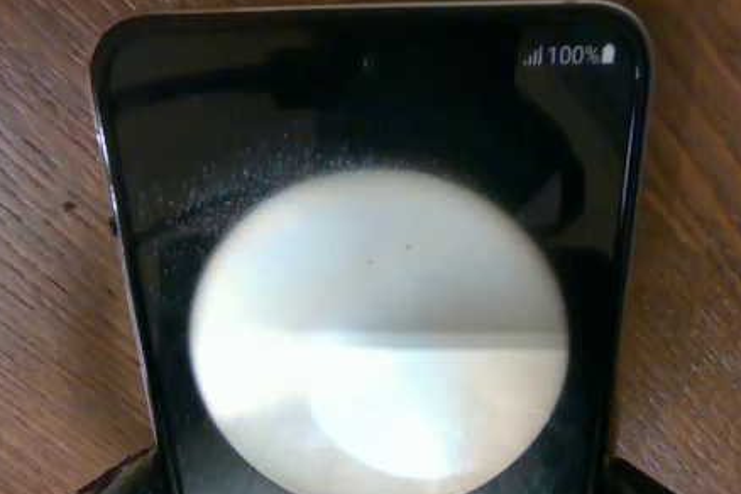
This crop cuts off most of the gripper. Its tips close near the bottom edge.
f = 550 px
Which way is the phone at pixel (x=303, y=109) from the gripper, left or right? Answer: left
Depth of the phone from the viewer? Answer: roughly 71mm
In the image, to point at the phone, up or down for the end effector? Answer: up
